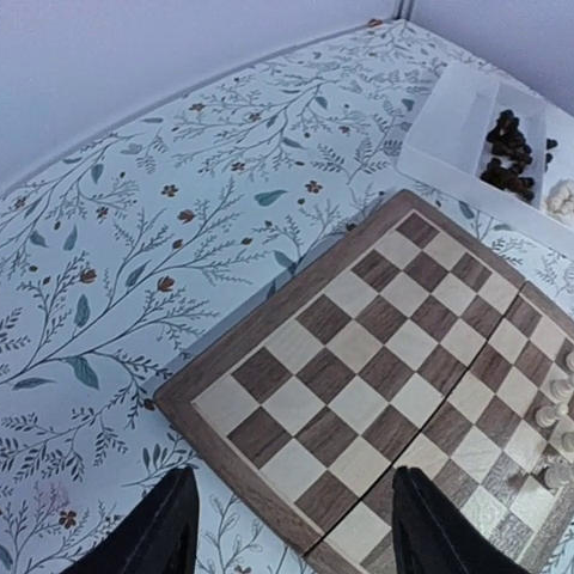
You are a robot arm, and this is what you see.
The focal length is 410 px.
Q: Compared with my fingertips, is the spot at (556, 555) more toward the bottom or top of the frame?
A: bottom
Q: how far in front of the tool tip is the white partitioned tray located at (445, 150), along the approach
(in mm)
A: 405
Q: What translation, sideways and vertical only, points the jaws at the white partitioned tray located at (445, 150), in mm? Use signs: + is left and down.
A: (-177, -37)
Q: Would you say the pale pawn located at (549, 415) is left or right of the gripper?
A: right
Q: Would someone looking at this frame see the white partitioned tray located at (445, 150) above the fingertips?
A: yes
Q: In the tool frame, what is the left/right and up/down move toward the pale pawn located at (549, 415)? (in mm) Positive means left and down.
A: (-185, 107)
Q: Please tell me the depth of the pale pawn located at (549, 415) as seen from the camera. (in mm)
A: 246
